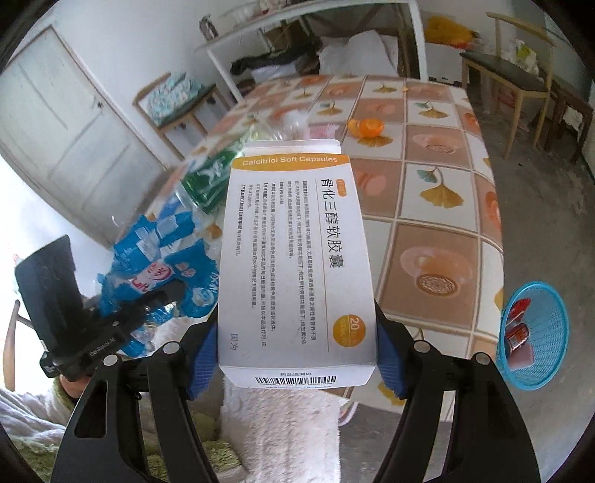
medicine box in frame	yes
